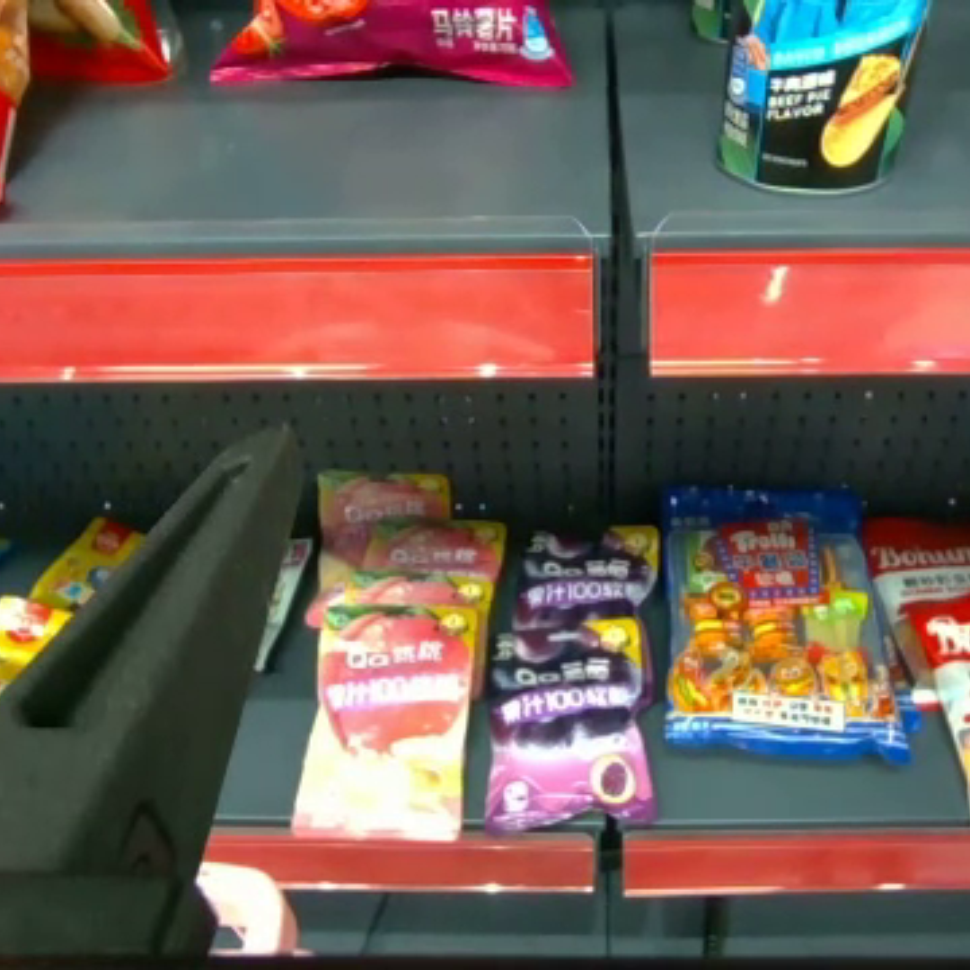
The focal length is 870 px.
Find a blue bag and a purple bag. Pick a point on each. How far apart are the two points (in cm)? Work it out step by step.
Blue bag: pixel (774, 623), depth ≈ 63.9 cm
Purple bag: pixel (572, 715), depth ≈ 60.4 cm
Difference in the image plane ≈ 15.9 cm
Depth difference = 63.9 - 60.4 = 3.5 cm
Distance = √(difference in the image plane² + depth difference²) = √(15.9² + 3.5²) = 16.3 cm
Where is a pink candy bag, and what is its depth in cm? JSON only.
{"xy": [389, 715], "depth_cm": 59.7}
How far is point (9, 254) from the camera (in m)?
0.288
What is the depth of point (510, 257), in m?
0.278
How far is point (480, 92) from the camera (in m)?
0.399
